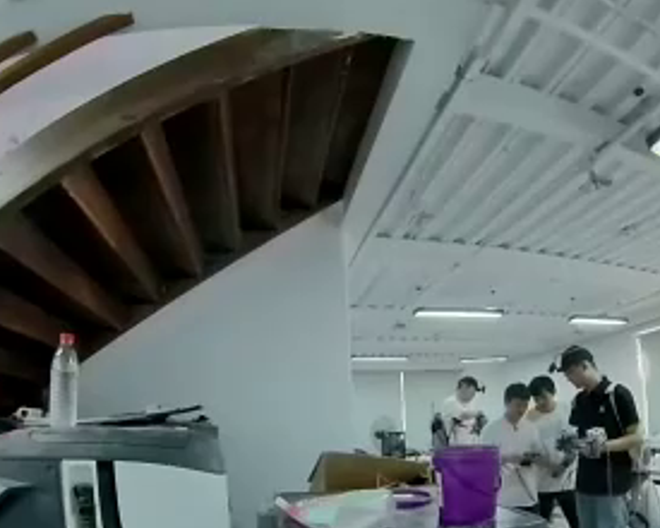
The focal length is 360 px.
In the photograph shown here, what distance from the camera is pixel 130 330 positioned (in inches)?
72.92

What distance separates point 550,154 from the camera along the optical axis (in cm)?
221.6

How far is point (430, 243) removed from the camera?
3.29 m

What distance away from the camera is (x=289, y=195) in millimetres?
2230

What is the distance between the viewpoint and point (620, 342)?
4736 mm

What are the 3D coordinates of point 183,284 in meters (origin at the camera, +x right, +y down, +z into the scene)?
(-0.843, 0.093, 2.022)

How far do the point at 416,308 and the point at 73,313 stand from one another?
3.61 meters

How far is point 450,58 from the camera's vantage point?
4.560 ft

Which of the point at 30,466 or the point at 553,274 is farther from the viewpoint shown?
the point at 553,274

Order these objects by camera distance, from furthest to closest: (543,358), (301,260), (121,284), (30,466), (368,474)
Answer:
(543,358), (301,260), (121,284), (368,474), (30,466)

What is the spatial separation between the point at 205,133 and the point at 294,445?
1.64 m

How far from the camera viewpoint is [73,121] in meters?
0.92

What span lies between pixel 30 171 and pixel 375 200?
5.942 ft

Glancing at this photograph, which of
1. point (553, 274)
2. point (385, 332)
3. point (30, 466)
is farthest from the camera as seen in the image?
point (385, 332)

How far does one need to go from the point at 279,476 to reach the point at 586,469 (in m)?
1.85

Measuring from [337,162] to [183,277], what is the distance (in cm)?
112.3

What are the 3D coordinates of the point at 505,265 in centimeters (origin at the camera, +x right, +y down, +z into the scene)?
(180.6, -4.7, 370.1)

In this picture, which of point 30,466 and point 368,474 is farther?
point 368,474

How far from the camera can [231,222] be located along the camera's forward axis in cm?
186.7

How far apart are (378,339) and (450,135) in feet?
10.26

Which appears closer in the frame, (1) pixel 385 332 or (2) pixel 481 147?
(2) pixel 481 147

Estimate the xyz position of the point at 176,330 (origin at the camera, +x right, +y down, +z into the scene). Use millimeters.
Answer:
(-868, 346, 1923)

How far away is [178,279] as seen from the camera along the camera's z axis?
2025 mm
